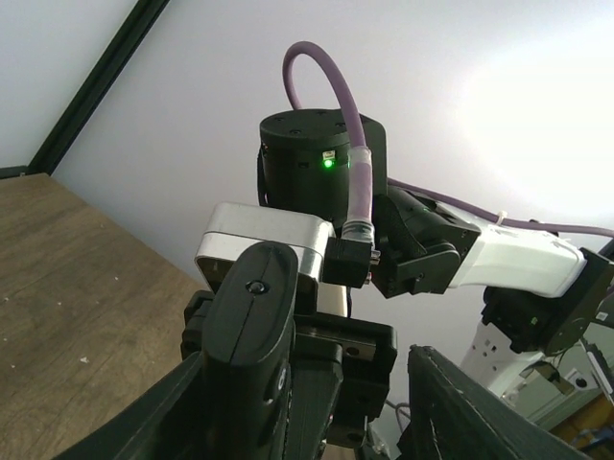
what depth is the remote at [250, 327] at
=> 7.6 centimeters
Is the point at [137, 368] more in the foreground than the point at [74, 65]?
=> Yes
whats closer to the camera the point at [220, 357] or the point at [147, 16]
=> The point at [220, 357]
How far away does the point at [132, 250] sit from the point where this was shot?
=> 66.2 centimeters
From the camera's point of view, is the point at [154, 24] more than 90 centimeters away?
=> No
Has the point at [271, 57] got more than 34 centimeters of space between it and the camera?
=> Yes
